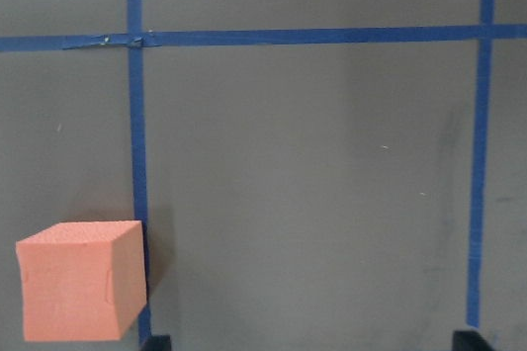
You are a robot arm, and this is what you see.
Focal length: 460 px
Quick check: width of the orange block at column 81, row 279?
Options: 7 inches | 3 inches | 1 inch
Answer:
3 inches
